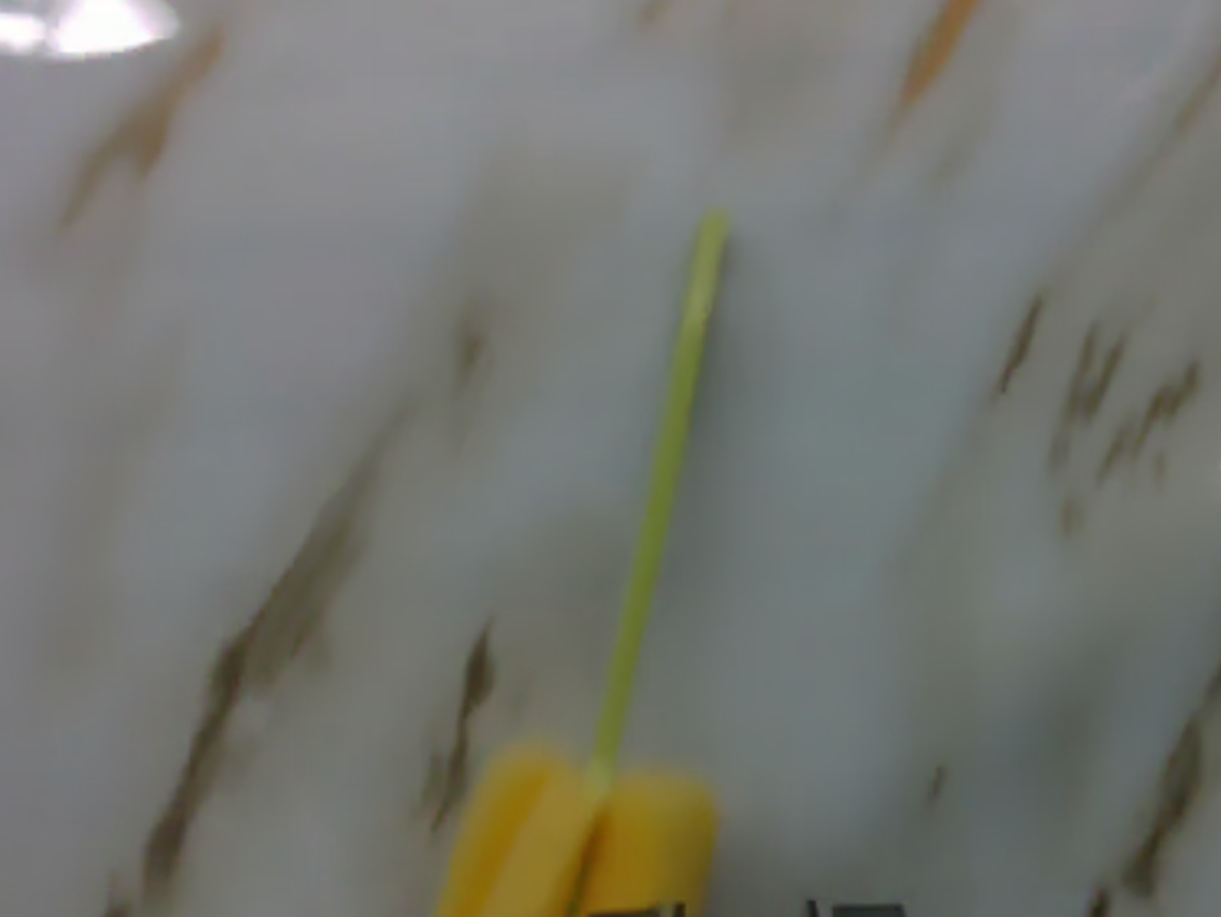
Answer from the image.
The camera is 0.314 meters above the table.
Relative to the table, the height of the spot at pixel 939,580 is 0.000 meters.
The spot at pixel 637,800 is 0.032 meters above the table.
